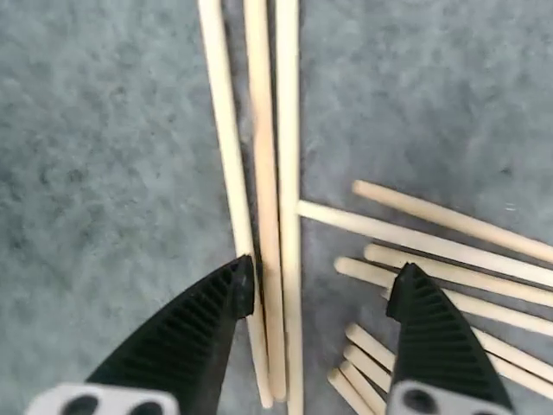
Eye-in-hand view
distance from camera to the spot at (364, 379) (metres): 0.151
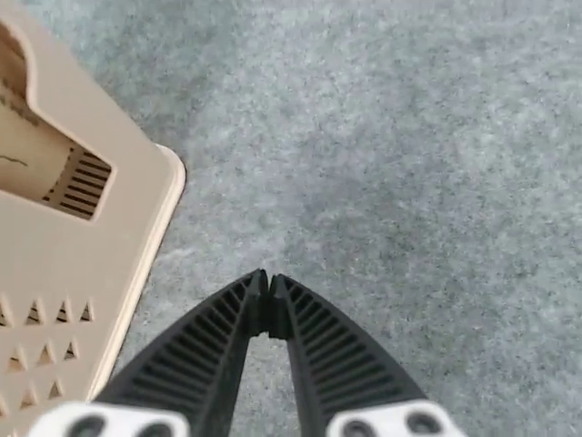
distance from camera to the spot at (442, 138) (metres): 0.205
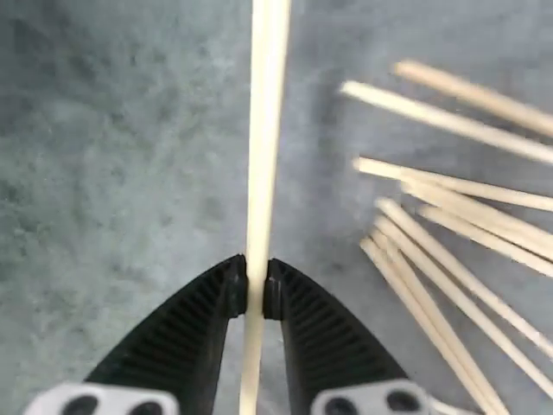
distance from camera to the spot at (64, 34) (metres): 0.134
